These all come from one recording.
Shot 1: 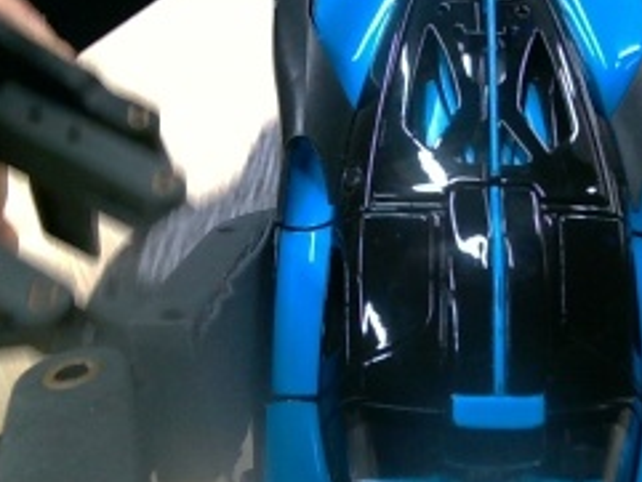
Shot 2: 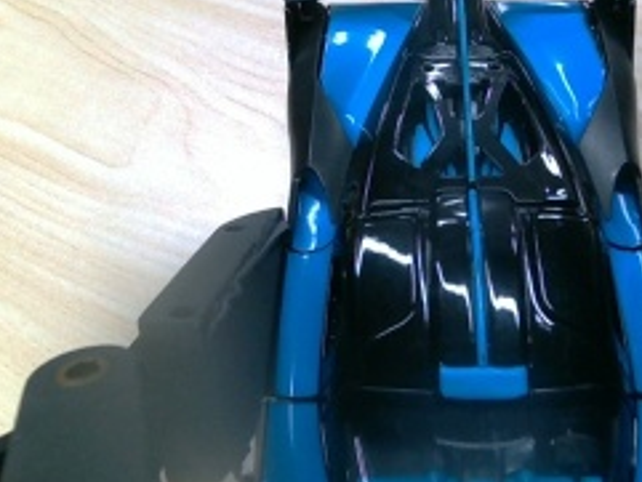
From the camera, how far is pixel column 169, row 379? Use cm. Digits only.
6.6

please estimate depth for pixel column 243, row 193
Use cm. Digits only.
14.8

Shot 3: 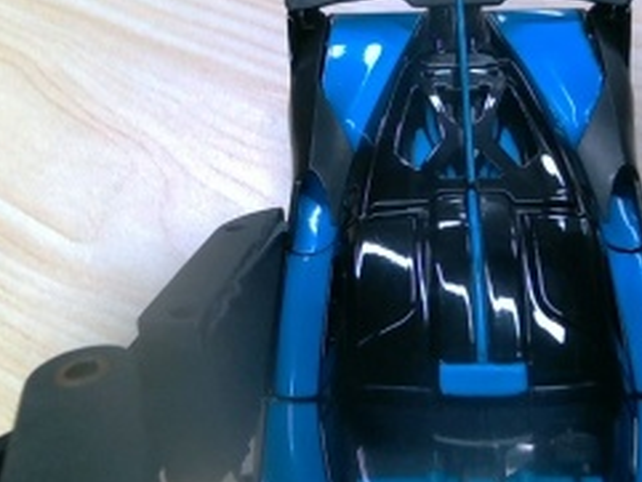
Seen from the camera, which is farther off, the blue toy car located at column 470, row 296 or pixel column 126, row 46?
pixel column 126, row 46

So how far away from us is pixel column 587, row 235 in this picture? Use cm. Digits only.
7.8

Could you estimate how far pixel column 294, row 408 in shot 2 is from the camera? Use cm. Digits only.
7.7

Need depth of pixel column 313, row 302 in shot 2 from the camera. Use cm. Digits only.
8.1

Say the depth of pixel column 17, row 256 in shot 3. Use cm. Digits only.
15.0

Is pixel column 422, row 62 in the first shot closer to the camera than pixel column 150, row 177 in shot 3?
Yes.

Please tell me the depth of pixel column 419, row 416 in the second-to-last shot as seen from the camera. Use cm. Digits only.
7.4

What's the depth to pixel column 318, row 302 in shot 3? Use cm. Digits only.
8.3

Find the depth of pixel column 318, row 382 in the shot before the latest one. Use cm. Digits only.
7.7

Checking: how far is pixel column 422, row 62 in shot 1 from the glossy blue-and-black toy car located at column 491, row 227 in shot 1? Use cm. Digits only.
2.5

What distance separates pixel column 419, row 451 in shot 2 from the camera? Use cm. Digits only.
7.3

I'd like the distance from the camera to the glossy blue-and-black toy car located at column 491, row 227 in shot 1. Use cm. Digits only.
7.2

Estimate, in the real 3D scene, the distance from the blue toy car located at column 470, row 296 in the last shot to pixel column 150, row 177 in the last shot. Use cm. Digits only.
10.1

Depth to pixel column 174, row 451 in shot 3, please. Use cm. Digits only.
6.9

